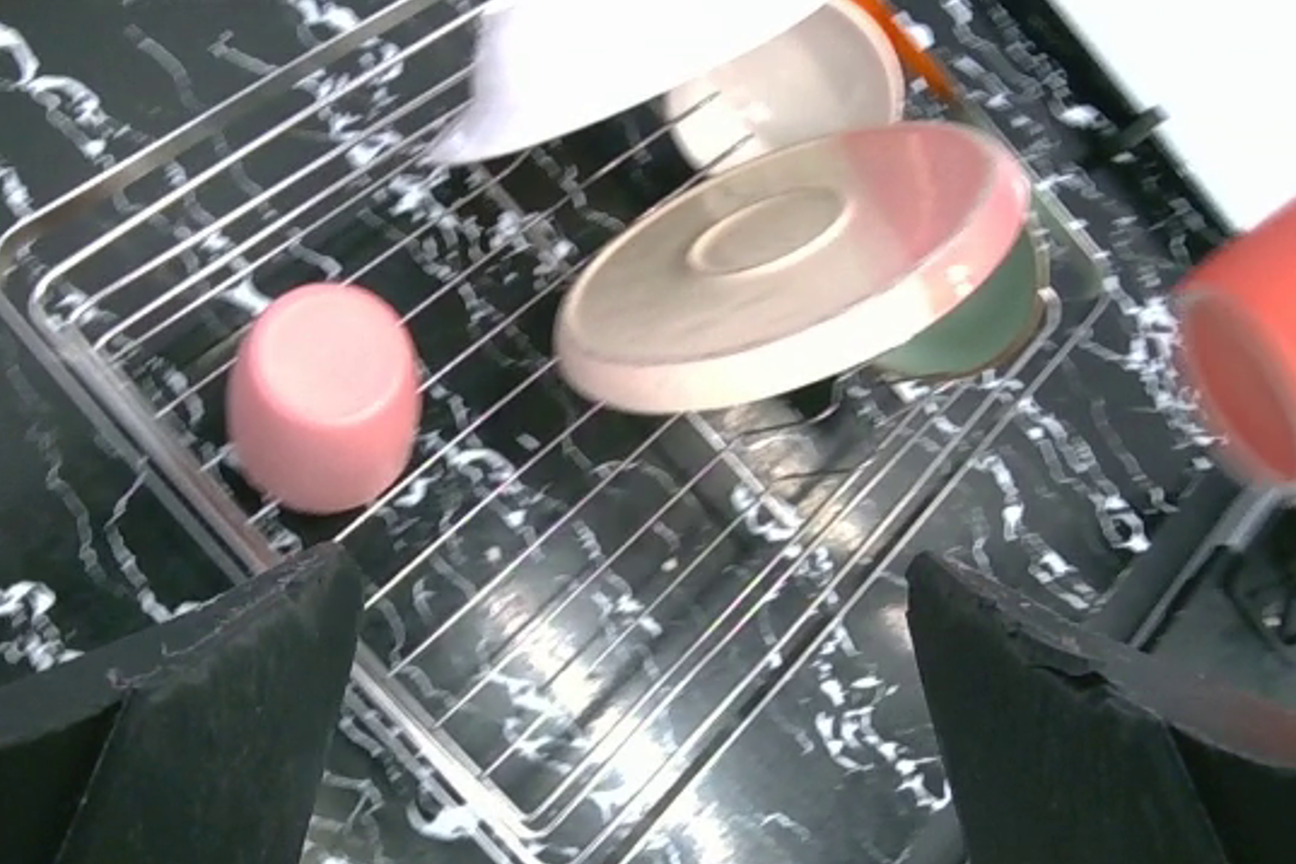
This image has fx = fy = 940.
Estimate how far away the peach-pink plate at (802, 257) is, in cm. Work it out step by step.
Real size ~ 19.6 cm
Opposite edges: (564, 371), (1019, 166)
Size in the image = sqrt((1019 - 564)**2 + (371 - 166)**2) = 499 px
Depth = focal length * real size / size in the image = 940 * 19.6 / 499 = 36.9 cm
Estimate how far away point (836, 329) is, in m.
0.322
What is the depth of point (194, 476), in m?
0.421
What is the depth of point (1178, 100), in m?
0.650
